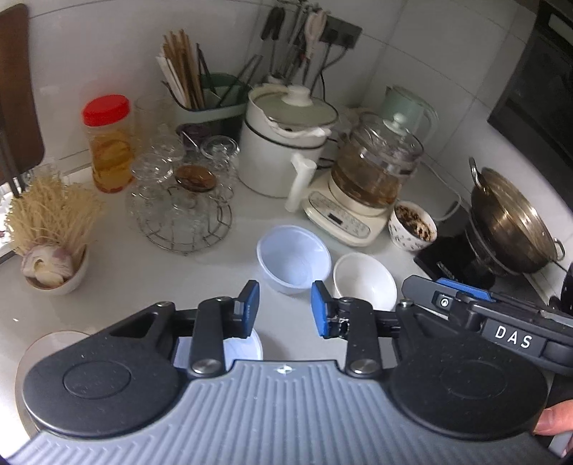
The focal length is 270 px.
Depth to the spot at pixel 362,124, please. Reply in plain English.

Estimated at 0.460 m.

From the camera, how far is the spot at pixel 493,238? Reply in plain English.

0.506 m from the camera.

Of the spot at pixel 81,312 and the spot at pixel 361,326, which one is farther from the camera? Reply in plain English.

The spot at pixel 81,312 is further.

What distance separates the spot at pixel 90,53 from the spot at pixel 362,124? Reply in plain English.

Close to 0.523 m.

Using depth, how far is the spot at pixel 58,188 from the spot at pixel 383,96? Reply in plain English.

About 1.091 m.

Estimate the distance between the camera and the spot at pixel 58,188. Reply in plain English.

Estimated at 0.276 m.

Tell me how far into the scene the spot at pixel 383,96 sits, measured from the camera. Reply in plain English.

About 0.951 m from the camera.

